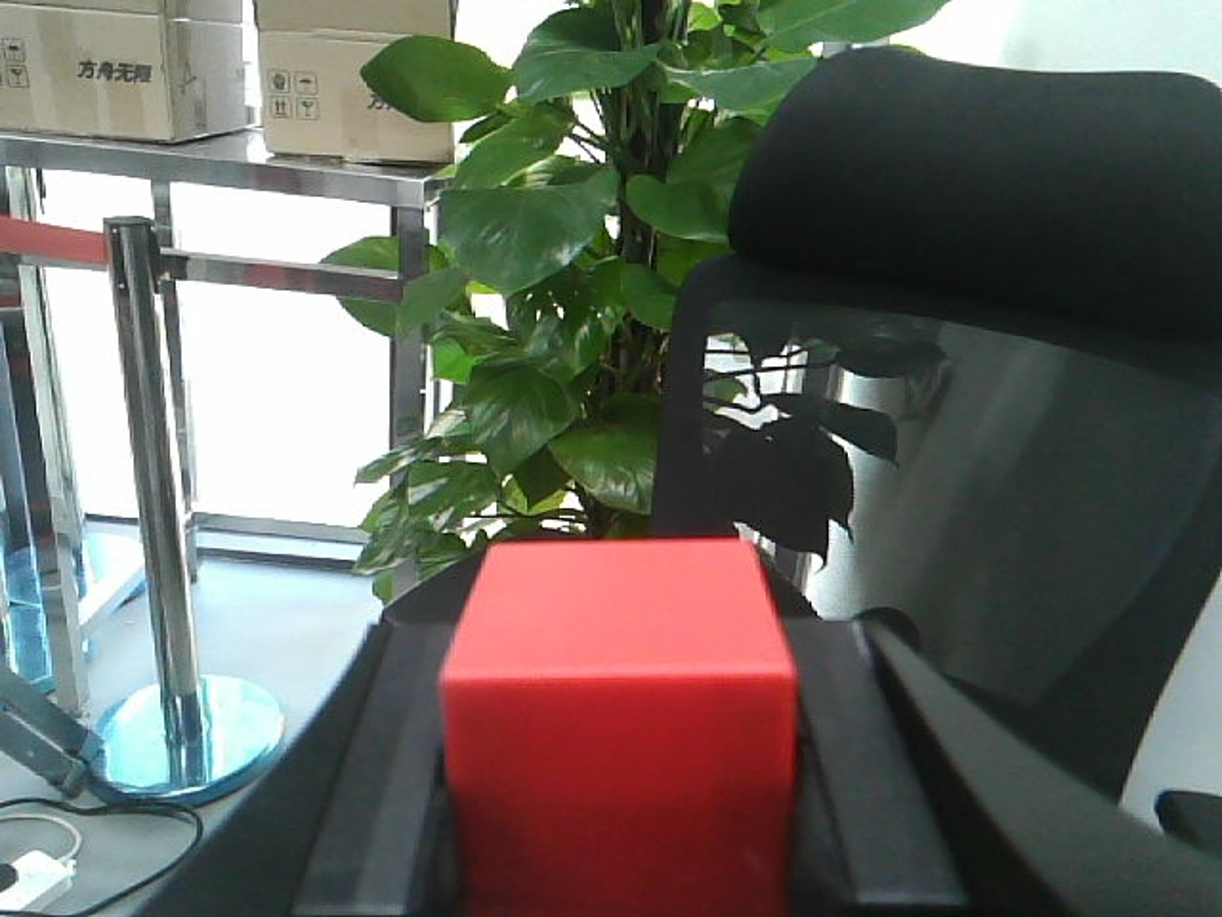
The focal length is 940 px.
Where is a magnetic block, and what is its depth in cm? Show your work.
Pixel: (621, 682)
Endpoints: (445, 727), (793, 727)
Span in pixels = 793 - 445 = 348 px
Physical span: about 2.9 cm
Distance from the camera = focal length * physical span / span in pixels = 940 * 2.9 / 348 = 7.8 cm
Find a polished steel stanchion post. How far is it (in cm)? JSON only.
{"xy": [193, 734], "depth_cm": 150.9}
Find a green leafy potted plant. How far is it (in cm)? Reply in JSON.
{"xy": [587, 195], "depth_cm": 101.5}
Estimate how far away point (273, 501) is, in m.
2.07
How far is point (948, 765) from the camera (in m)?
0.07
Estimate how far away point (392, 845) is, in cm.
7.2
